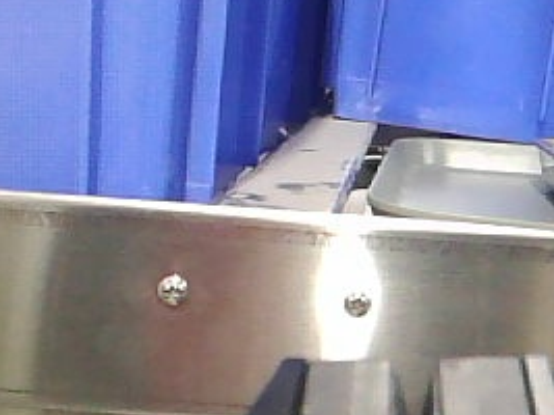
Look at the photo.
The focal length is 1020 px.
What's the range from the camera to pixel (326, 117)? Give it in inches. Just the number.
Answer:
22.7
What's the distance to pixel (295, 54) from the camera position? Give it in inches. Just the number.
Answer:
19.8
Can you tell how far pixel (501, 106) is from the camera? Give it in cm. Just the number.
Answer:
57.8
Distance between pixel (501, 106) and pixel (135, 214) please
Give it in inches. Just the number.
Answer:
12.6
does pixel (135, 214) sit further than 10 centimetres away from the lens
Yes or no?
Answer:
Yes.
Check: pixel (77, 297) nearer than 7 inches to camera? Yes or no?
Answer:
No.
